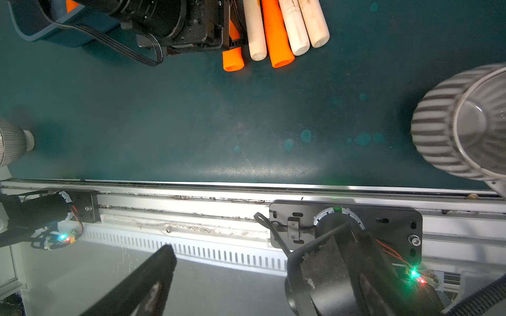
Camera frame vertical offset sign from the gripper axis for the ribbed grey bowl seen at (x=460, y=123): up
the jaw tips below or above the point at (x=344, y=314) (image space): above
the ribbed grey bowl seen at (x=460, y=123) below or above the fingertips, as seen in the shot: above
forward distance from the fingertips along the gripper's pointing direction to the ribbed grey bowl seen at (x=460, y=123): 9.2 cm
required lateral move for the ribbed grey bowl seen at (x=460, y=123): right
